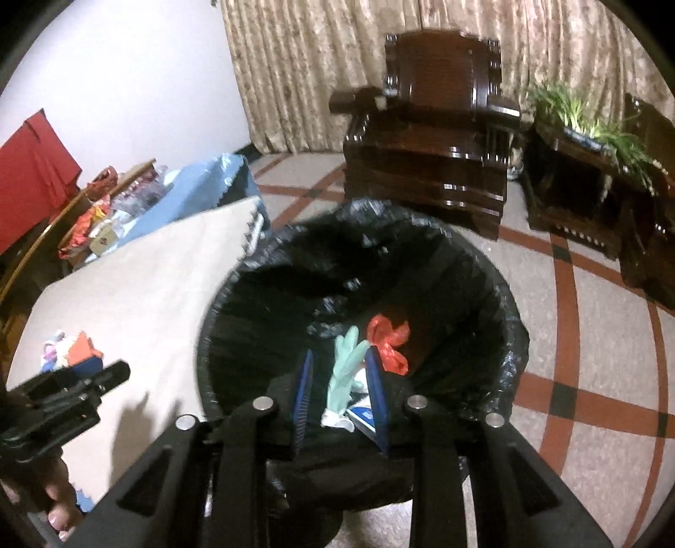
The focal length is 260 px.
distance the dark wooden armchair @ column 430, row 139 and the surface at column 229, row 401 roughly 1277 millimetres
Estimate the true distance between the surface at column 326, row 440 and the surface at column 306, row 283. roughly 229 millimetres
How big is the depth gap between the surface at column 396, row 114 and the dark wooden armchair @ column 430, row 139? roughly 240 millimetres
